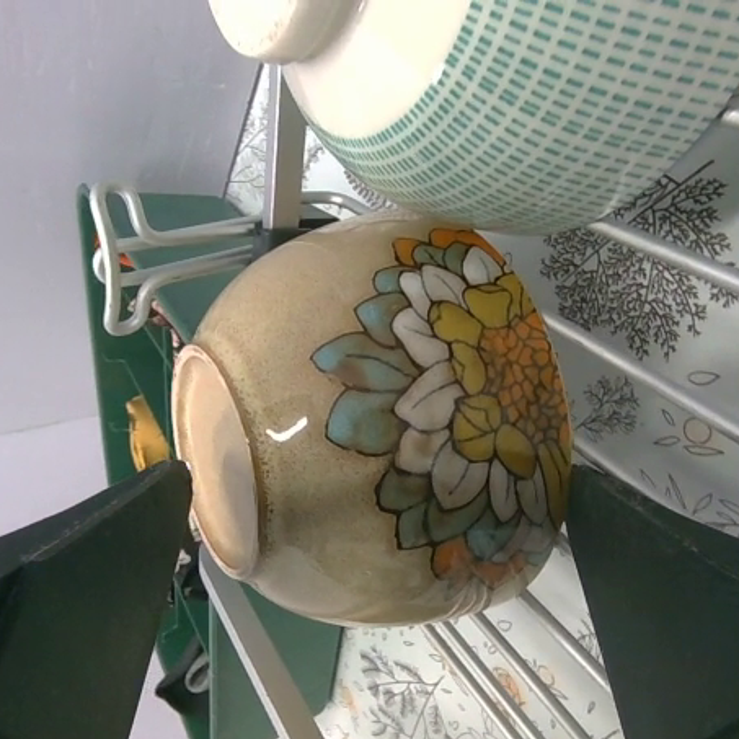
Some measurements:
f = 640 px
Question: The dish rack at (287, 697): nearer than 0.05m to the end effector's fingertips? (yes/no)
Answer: No.

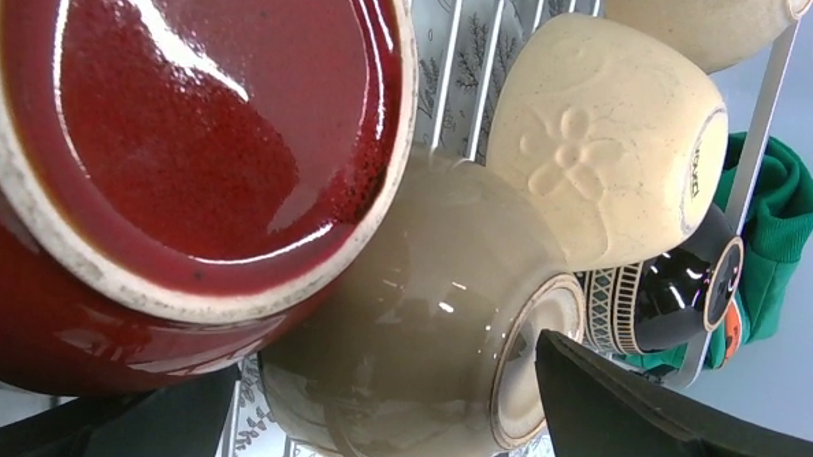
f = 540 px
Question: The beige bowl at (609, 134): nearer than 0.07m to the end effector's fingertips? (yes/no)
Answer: No.

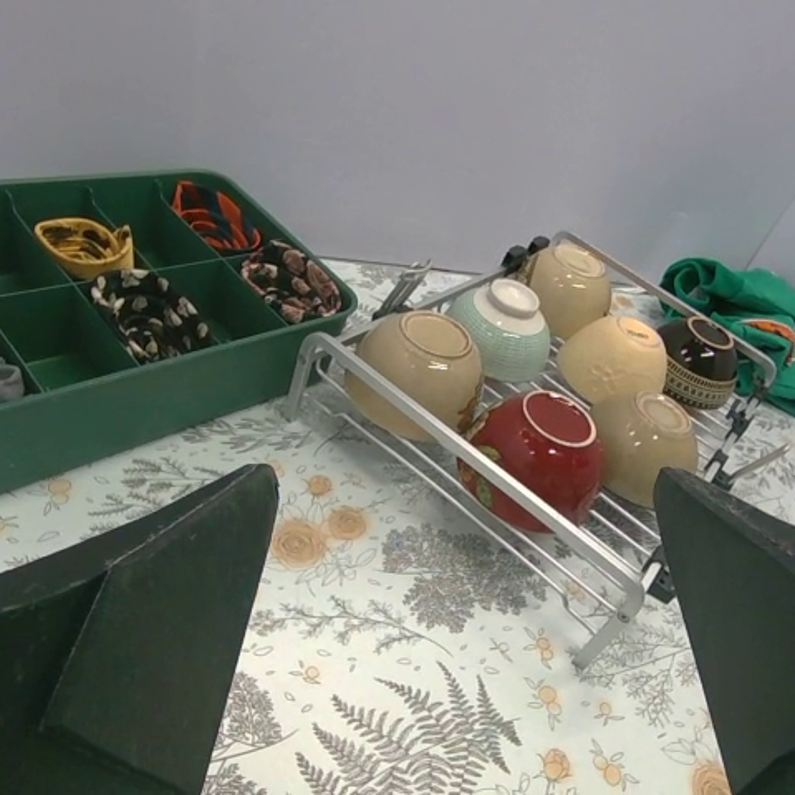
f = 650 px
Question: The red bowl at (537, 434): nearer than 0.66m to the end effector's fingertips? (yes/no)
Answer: Yes.

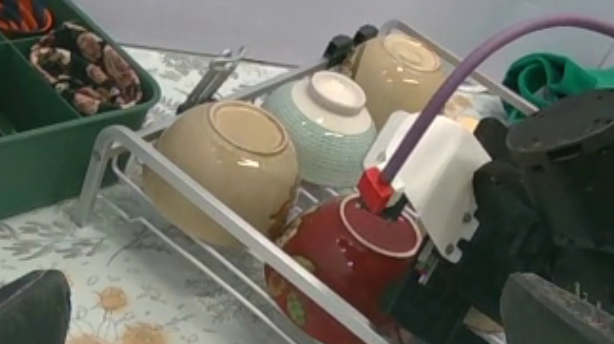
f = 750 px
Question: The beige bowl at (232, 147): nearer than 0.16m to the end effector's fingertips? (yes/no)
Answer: No.

